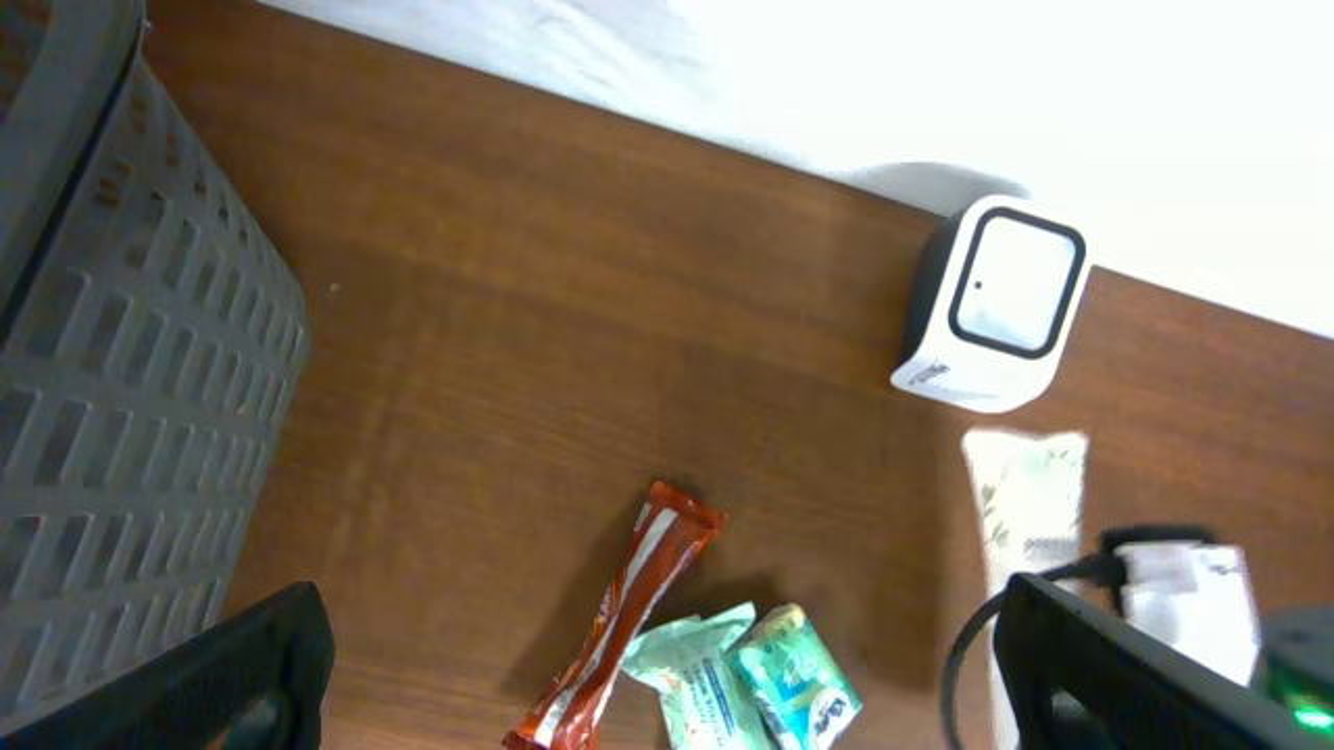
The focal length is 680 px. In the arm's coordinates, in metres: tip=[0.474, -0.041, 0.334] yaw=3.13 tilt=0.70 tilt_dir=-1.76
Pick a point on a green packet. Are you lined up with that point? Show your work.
Green packet: at (807, 701)
Going straight down, the gripper lands at: (587, 553)
Gap right in the image ≈ 0.130 m
Gap up in the image ≈ -0.082 m
Image right, in the arm's axes = (cos(yaw), sin(yaw)) = (cos(3.13), sin(3.13)) = (-1.000, 0.012)
Image up, in the arm's axes = (-sin(yaw), cos(yaw)) = (-0.012, -1.000)
Move = gap right × image right + gap up × image up = 0.130 × (-1.000, 0.012) + (-0.082) × (-0.012, -1.000) = (-0.129, 0.084) m
Target = tip + move = (0.474, -0.041) + (-0.129, 0.084) = (0.345, 0.043) m
Length of the move = √((-0.129)² + 0.084²) = 0.154 m
Lined up (within 0.02 m)? 0.154 ≥ 0.02, so no
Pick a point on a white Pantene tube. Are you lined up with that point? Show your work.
White Pantene tube: at (1026, 467)
Going straight down, the gripper lands at: (587, 553)
Gap right in the image ≈ 0.289 m
Gap up in the image ≈ 0.057 m
Image right, in the arm's axes = (cos(yaw), sin(yaw)) = (cos(3.13), sin(3.13)) = (-1.000, 0.012)
Image up, in the arm's axes = (-sin(yaw), cos(yaw)) = (-0.012, -1.000)
Move = gap right × image right + gap up × image up = 0.289 × (-1.000, 0.012) + 0.057 × (-0.012, -1.000) = (-0.290, -0.054) m
Target = tip + move = (0.474, -0.041) + (-0.290, -0.054) = (0.184, -0.095) m
Length of the move = √((-0.290)² + (-0.054)²) = 0.295 m
Lined up (within 0.02 m)? 0.295 ≥ 0.02, so no
